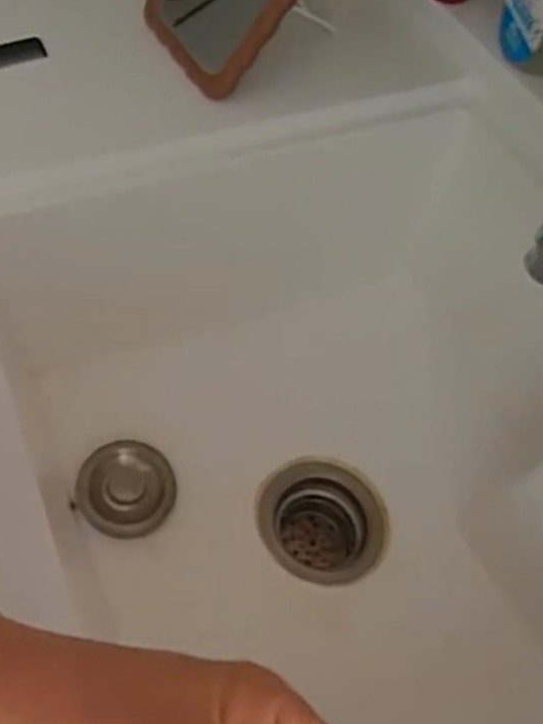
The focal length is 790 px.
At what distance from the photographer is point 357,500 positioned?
742mm

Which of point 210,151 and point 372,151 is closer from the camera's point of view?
point 210,151

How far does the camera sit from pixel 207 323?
75.9 centimetres

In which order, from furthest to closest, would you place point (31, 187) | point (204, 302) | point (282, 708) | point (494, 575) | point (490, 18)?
1. point (490, 18)
2. point (204, 302)
3. point (494, 575)
4. point (31, 187)
5. point (282, 708)

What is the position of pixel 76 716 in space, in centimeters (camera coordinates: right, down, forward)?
(-4.7, 8.3, 19.7)

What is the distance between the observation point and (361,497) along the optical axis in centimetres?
74.0

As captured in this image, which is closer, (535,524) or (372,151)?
(535,524)

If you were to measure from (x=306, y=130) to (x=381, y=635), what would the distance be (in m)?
0.42

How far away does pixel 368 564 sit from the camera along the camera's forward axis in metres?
0.71

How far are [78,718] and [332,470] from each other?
55.6 centimetres

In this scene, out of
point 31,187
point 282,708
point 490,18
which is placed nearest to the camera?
point 282,708

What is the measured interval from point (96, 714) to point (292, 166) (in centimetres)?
56.2

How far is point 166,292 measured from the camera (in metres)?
0.72

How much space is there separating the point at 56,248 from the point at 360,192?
285 millimetres

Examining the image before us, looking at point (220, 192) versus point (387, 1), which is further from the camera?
point (387, 1)

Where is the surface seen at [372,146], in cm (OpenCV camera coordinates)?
(9.1, -19.6, 71.2)

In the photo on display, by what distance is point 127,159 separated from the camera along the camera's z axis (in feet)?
2.05

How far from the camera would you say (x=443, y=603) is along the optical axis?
665mm

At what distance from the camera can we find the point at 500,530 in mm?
660

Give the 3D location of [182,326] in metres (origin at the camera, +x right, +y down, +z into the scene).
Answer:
(-0.084, -0.034, 0.748)

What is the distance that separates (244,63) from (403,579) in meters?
0.44

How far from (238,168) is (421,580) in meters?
0.37

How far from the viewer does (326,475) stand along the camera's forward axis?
74.6 centimetres
